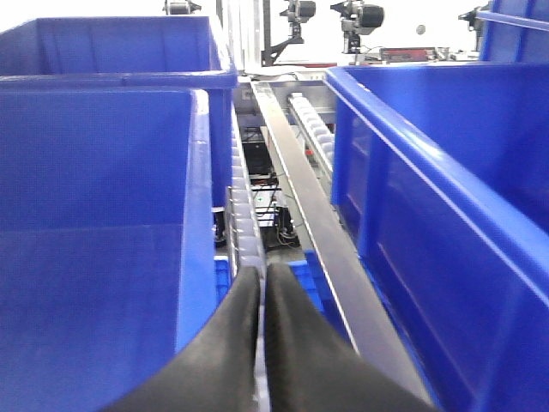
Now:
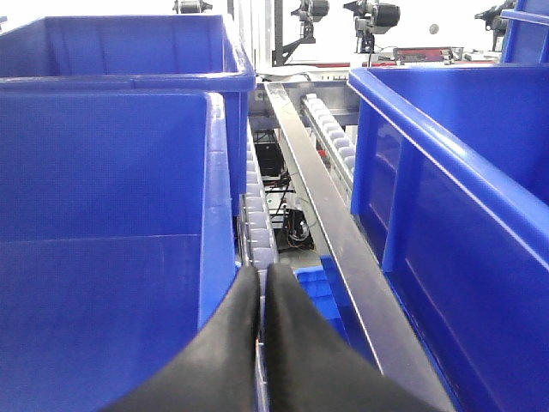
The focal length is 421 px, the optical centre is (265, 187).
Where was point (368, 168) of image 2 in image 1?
[345, 161]
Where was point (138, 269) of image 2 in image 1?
[129, 257]
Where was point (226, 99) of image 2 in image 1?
[211, 96]
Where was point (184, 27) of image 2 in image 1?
[171, 27]
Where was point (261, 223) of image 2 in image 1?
[246, 214]
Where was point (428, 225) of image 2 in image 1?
[395, 210]
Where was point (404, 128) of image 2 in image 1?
[372, 121]
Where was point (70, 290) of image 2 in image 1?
[65, 276]
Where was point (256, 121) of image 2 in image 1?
[244, 119]
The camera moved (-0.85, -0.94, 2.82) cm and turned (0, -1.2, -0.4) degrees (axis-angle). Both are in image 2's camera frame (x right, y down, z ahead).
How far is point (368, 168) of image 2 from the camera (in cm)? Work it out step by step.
Match in image 1: (345, 161)
Lens distortion: small
Corrected for the turn = (345, 161) rotated by (0, 1.2, 0.4) degrees = (354, 161)
Parallax in x = 354 - 368 = -14 px
Pixels from centre = 354 - 265 = 89 px
Depth = (focal length * move right - pixels from centre * move ahead) / parallax = (421 * (-0.85) - 89 * 2.82) / (-14) = (-357.85 - 250.98) / (-14) = -608.83 / (-14) = 43.5 cm
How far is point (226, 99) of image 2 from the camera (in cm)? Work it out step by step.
Match in image 1: (211, 96)
Lens distortion: small
Corrected for the turn = (211, 96) rotated by (0, 1.2, 0.4) degrees = (221, 96)
Parallax in x = 221 - 226 = -5 px, too small to triangulate
Depth by eye: about 42.8 cm
